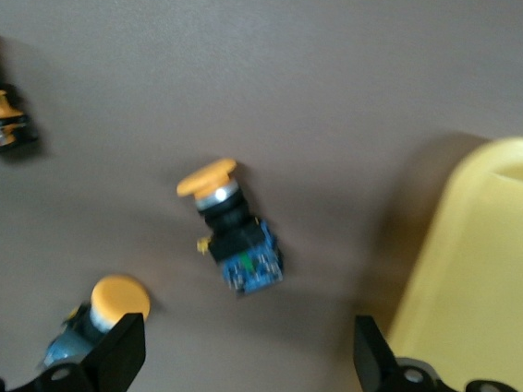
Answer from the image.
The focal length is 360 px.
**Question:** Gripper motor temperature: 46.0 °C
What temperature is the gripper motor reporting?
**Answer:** The gripper motor is reporting 46.0 °C.

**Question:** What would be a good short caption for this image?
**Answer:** Push-button switches beside a yellow container

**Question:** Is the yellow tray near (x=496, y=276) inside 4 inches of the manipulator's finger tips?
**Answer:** no

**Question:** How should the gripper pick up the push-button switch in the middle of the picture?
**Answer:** Grip its dark body gently

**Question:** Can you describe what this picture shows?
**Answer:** A gripper is held over a grey surface with a few push-button switches that have orange-yellow caps, next to a pale yellow container.

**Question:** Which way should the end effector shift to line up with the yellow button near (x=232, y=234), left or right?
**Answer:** left

